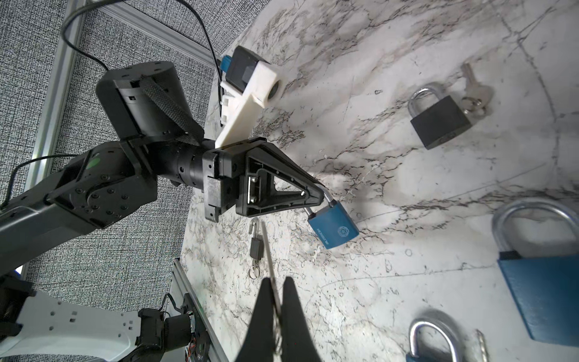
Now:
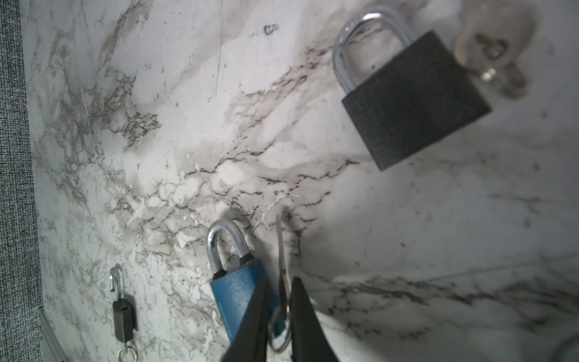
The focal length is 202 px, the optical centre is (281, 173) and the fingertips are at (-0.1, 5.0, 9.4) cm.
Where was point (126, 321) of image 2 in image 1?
[260, 248]
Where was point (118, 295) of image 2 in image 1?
[254, 235]
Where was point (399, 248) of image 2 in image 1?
[435, 185]
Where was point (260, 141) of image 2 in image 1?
[366, 141]
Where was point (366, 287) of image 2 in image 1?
[417, 206]
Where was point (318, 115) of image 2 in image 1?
[399, 129]
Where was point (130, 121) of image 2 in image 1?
[283, 135]
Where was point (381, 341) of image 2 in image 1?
[423, 232]
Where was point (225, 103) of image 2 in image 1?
[348, 124]
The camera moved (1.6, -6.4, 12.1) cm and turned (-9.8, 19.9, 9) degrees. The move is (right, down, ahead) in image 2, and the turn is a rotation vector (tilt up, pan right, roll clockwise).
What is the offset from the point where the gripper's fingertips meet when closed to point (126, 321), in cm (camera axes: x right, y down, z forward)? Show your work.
Same point in image 1: (260, 248)
Lens distortion: small
Corrected for the turn = (260, 248) rotated by (9.8, -19.9, -9) degrees = (197, 224)
Parallax in y = 224 - 321 = -97 px
Pixels from centre = 224 - 173 = 51 px
Depth = (focal length · move down - pixels from centre · move ahead) / parallax = (202 · (-6.4) - 51 · 12.1) / (-97) = (-1292.8 - 617.1) / (-97) = -1909.9 / (-97) = 19.7 cm
Right of the camera ≈ -15.0 cm
Down from the camera ≈ 13.6 cm
Offset = (right, down, depth) - fingertips = (-15.0, 13.6, 19.7) - (-0.1, 5.0, 9.4) = (-14.9, 8.6, 10.3) cm
Between the fingers? no
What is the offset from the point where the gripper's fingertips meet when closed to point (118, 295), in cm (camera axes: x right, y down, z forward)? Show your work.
Same point in image 1: (254, 235)
Lens distortion: small
Corrected for the turn = (254, 235) rotated by (9.8, -19.9, -9) degrees = (187, 212)
Parallax in y = 212 - 295 = -83 px
Pixels from centre = 212 - 173 = 39 px
Depth = (focal length · move down - pixels from centre · move ahead) / parallax = (202 · (-6.4) - 39 · 12.1) / (-83) = (-1292.8 - 471.9) / (-83) = -1764.7 / (-83) = 21.3 cm
Right of the camera ≈ -17.1 cm
Down from the camera ≈ 12.1 cm
Offset = (right, down, depth) - fingertips = (-17.1, 12.1, 21.3) - (-0.1, 5.0, 9.4) = (-17.0, 7.1, 11.9) cm
Between the fingers? no
